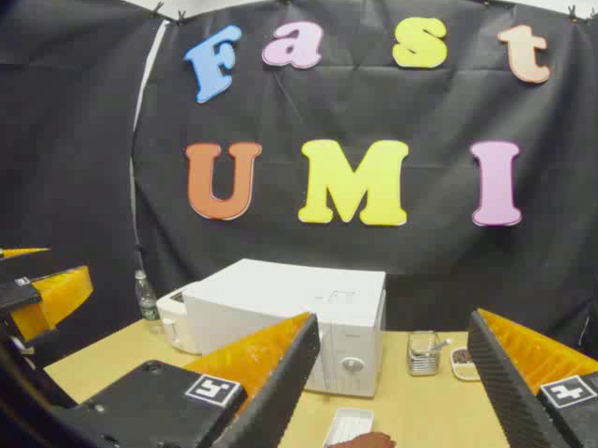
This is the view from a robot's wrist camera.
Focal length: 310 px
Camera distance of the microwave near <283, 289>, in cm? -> Close to 66.5 centimeters.
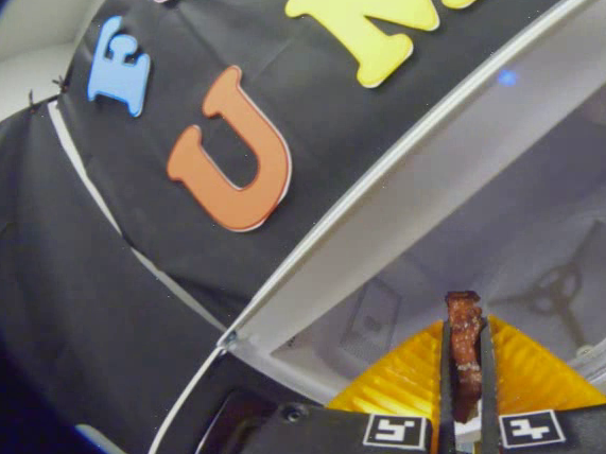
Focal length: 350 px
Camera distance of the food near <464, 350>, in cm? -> Close to 11.1 centimeters.
